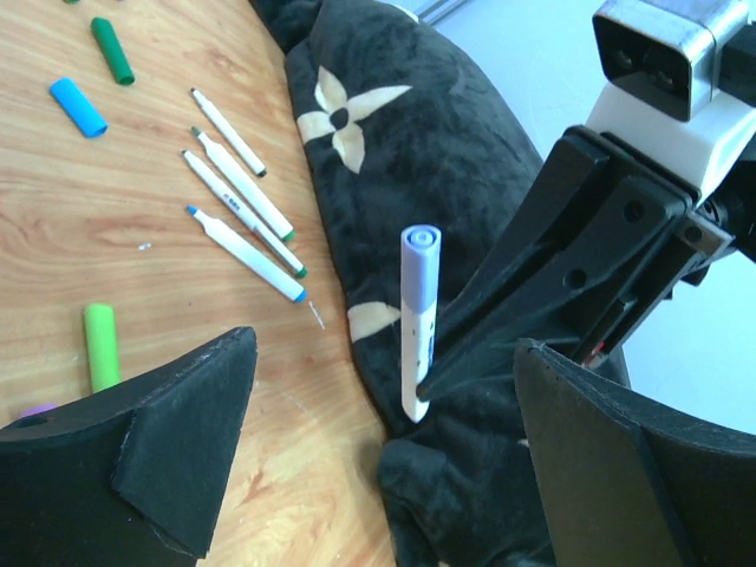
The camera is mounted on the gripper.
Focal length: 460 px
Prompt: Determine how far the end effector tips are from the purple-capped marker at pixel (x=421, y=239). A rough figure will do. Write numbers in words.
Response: Four centimetres.

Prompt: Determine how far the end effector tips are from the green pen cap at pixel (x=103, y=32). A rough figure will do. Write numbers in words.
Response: Twenty-nine centimetres.

